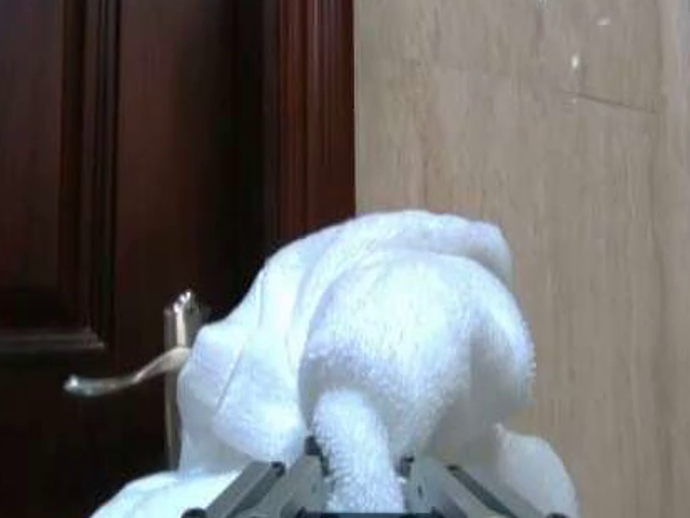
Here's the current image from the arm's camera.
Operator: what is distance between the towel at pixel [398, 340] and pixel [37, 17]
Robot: Best guess: 46.9 centimeters.
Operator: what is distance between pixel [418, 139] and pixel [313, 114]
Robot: Best guess: 11.5 centimeters.
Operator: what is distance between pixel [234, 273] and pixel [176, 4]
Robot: Best guess: 20.8 centimeters.
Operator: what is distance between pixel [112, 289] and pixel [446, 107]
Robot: Best guess: 34.6 centimeters.
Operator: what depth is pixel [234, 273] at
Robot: I'd estimate 54.2 centimeters.
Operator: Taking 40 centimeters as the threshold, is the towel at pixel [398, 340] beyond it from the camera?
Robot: Nope
